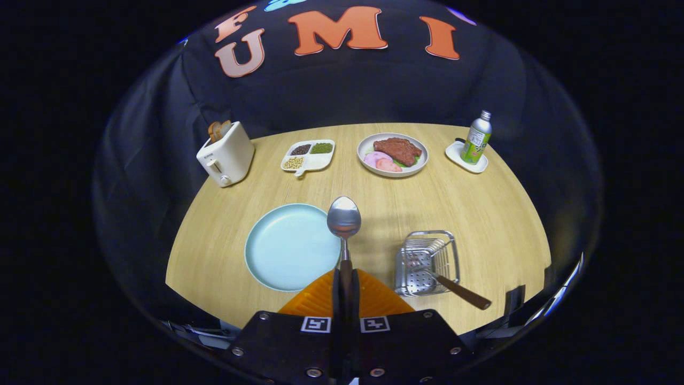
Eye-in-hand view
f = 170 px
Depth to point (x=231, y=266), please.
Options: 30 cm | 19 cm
30 cm
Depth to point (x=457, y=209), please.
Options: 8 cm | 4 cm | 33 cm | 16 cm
33 cm
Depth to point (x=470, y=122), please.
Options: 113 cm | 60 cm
60 cm
